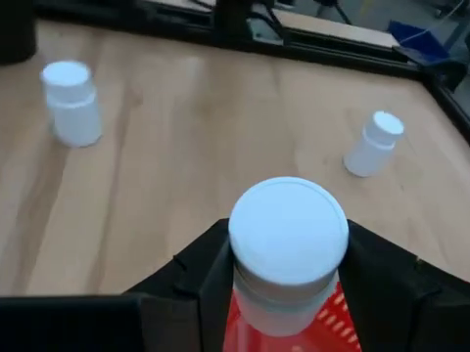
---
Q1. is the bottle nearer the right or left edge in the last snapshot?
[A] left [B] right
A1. B

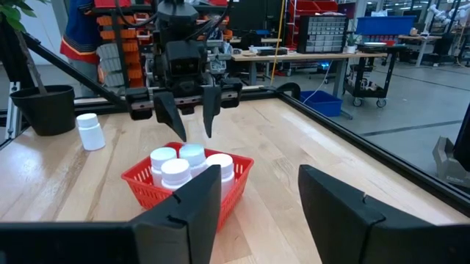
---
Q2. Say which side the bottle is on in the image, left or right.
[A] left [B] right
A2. A

